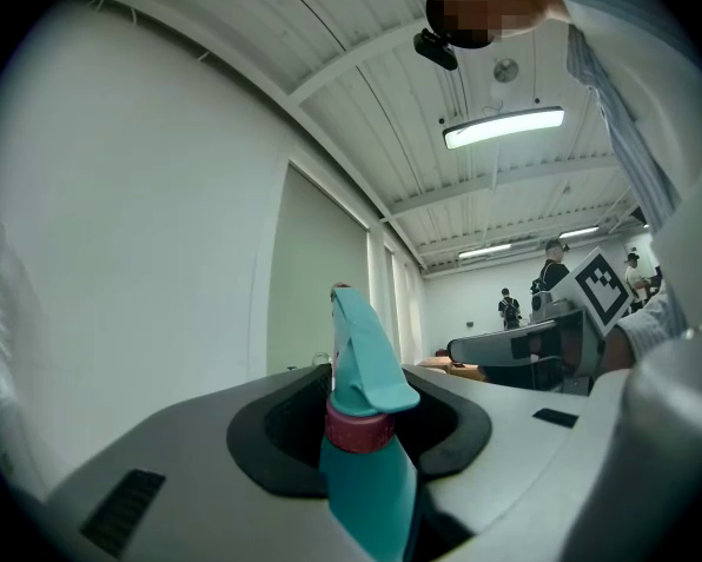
Checking: how far is the spot at pixel (198,203) from my camera right now? Round it. Reply in plain English.
About 2 ft.
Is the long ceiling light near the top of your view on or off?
It is on
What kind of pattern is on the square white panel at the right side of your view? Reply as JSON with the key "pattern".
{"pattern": "black-and-white blocky fiducial marker"}
Which sits further from the lens, the spot at pixel (277,262) or the pink collar at (359,429)? Reply in plain English.
The spot at pixel (277,262), I'd say.
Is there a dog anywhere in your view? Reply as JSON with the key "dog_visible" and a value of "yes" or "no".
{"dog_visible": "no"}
